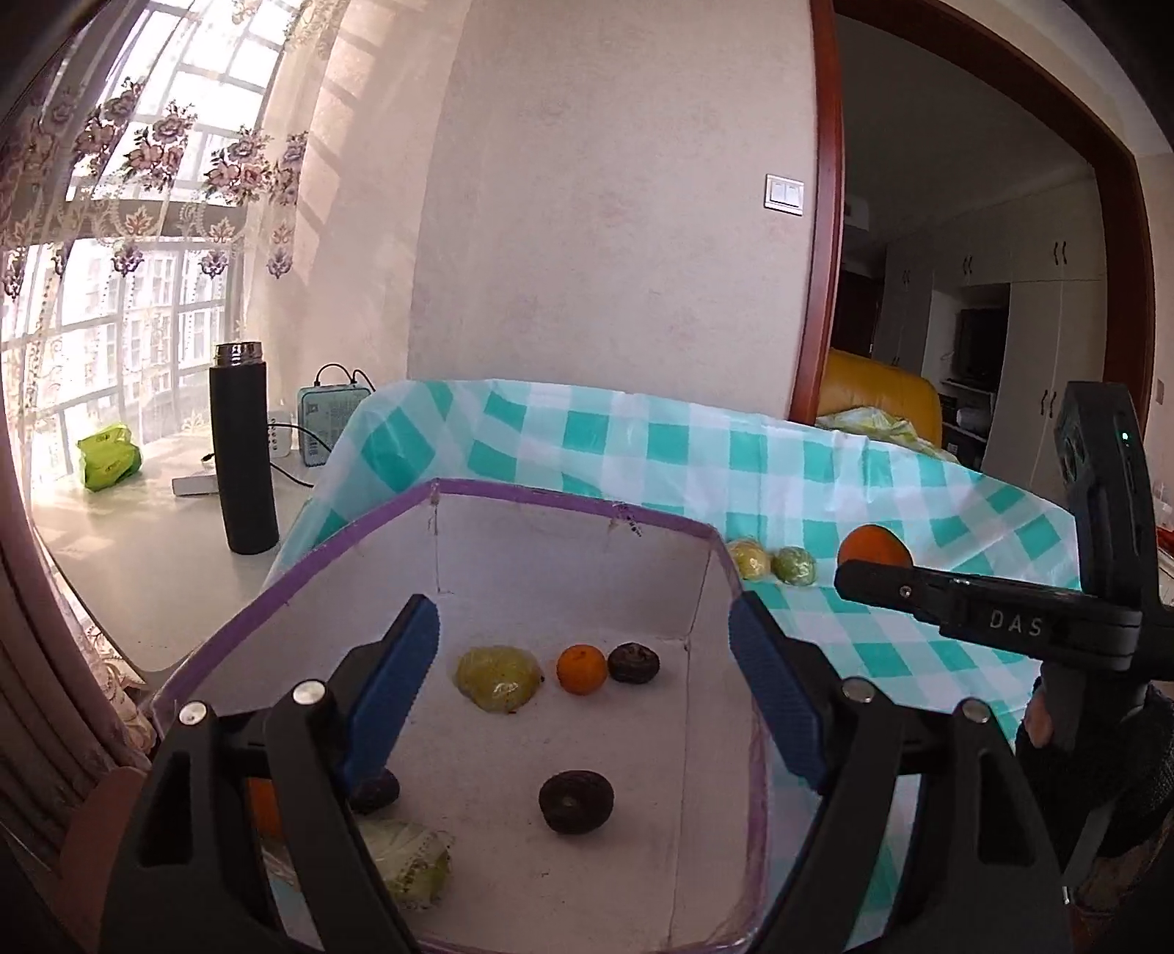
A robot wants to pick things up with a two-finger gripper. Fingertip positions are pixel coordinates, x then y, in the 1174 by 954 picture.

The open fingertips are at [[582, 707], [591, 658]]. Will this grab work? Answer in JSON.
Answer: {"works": true}

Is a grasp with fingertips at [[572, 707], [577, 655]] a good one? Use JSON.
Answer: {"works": true}

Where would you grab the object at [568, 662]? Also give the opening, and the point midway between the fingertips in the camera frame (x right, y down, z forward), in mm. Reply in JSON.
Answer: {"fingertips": [[543, 674], [616, 685]], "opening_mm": 57, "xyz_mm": [-4, 150, 321]}

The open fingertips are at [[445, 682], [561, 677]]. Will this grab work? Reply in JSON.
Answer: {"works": false, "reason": "blocked"}

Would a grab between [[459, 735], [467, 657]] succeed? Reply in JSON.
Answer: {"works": false, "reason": "slips"}

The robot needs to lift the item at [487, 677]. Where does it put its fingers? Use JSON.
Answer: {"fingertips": [[456, 707], [545, 657]]}

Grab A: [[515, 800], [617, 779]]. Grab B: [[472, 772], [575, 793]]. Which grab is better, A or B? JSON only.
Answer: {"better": "A", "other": "finger_hits_object"}

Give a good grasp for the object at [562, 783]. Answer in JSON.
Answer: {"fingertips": [[521, 795], [627, 817]]}

